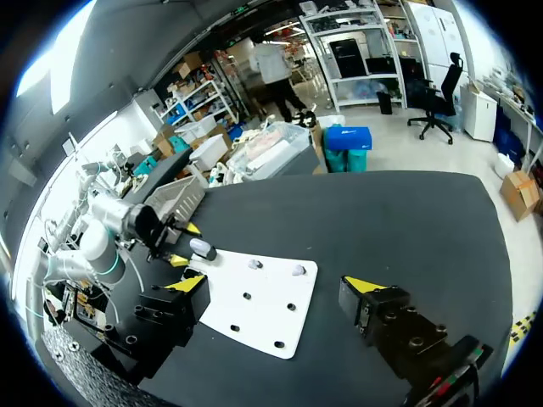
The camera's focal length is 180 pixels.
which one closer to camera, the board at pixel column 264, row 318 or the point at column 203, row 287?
the point at column 203, row 287
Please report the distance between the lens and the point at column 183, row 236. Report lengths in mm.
491 millimetres
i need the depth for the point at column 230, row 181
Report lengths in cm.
102.2 centimetres
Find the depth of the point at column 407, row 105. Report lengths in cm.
185.6 centimetres
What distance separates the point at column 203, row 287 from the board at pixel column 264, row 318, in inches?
7.5 inches
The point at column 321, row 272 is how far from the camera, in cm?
26.4 centimetres
